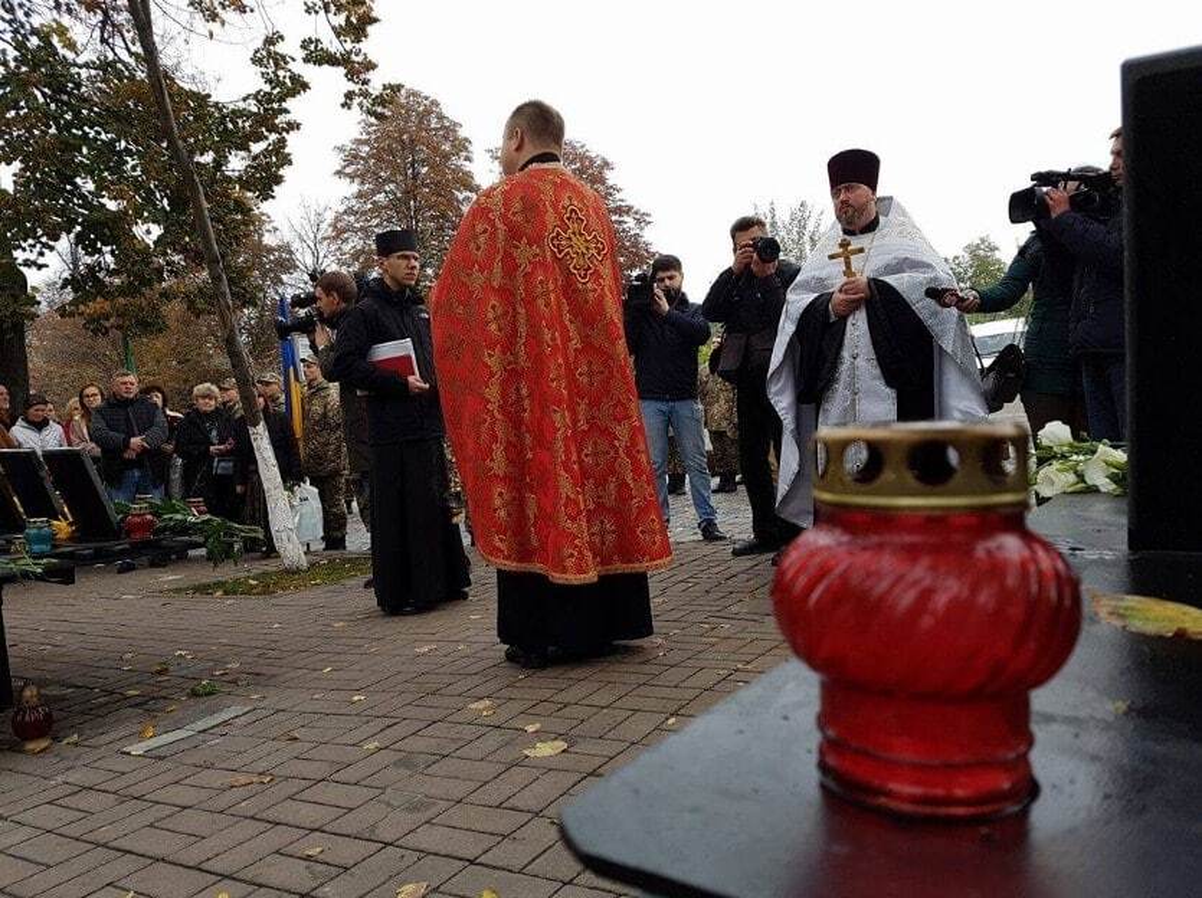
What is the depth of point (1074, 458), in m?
2.86
